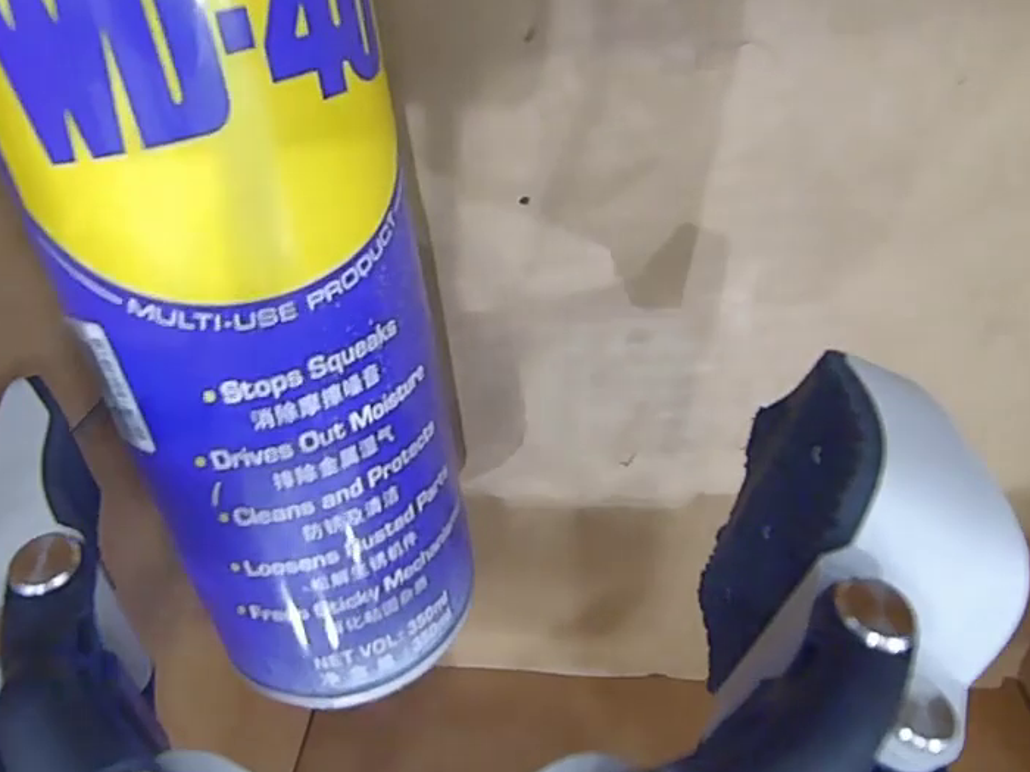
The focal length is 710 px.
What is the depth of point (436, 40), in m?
0.136
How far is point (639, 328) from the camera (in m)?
0.160
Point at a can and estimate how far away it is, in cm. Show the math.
Location: (196, 184)
Edge pixels: (9, 178), (393, 101)
Size in the image = √((393 - 9)² + (178 - 101)²) = 392 px
Physical size ≈ 5.6 cm
Depth = focal length × physical size / size in the image = 710 × 5.6 / 392 = 10.1 cm
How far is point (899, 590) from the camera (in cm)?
7.1
